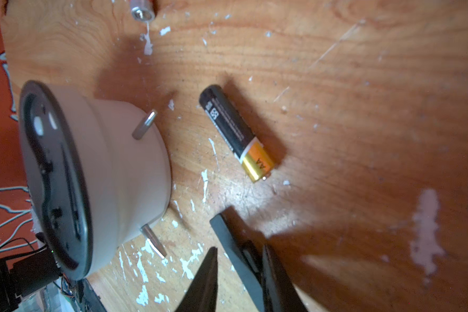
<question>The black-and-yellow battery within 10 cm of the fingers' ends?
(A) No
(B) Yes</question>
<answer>(B)</answer>
